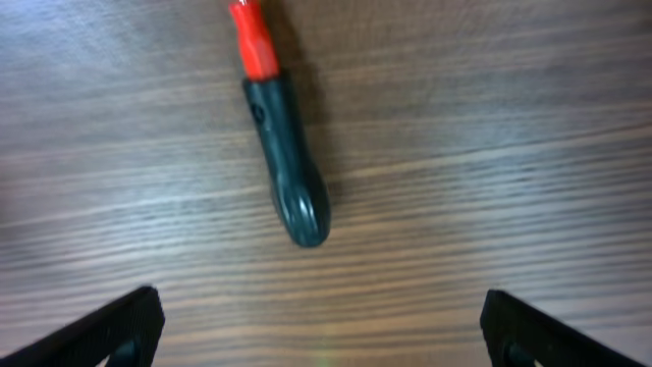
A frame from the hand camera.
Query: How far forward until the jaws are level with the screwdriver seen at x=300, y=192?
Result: 0.043 metres
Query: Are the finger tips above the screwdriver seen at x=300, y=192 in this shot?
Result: no
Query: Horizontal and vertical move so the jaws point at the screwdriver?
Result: left by 0.009 metres; up by 0.015 metres
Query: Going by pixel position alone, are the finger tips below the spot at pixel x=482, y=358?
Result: no
